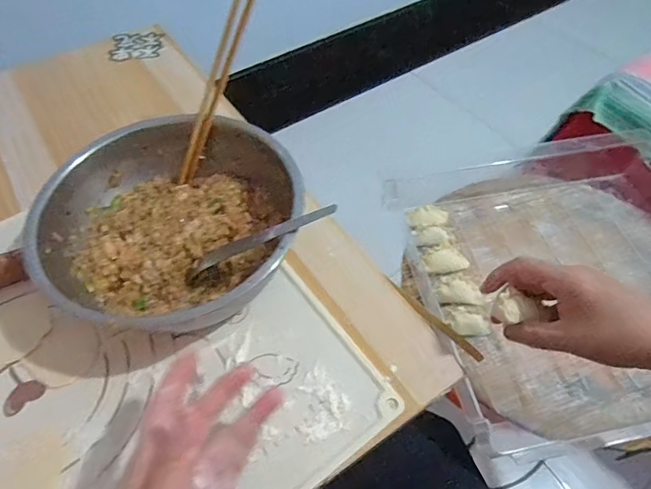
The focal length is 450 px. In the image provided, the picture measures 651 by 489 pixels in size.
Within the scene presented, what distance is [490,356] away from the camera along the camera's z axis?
0.478m

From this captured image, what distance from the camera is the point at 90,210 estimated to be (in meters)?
0.445

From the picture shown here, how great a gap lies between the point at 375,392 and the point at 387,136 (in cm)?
132.7

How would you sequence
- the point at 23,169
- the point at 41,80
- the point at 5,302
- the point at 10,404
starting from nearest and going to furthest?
the point at 10,404 → the point at 5,302 → the point at 23,169 → the point at 41,80

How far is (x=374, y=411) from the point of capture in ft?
1.184

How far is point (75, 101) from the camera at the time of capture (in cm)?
59.9

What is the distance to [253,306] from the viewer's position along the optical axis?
1.381 ft

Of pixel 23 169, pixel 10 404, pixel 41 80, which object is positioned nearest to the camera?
pixel 10 404

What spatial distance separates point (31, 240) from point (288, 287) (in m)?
0.215

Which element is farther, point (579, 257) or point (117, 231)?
point (579, 257)

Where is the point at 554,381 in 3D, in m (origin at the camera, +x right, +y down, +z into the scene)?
(0.236, 0.142, 0.465)

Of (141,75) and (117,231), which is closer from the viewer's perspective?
(117,231)

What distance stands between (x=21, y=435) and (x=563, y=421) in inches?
18.96

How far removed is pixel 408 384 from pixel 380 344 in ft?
0.135

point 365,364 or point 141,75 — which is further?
point 141,75

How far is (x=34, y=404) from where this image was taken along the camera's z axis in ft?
1.199

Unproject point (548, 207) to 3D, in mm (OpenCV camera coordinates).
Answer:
(299, -49, 604)

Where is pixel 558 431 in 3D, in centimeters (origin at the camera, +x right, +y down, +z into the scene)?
(22.5, 18.1, 43.6)

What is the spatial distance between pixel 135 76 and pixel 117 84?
28mm

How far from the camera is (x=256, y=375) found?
14.94 inches

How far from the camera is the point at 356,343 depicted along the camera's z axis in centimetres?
39.7

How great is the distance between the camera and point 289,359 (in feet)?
1.279

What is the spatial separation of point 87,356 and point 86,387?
0.089 ft
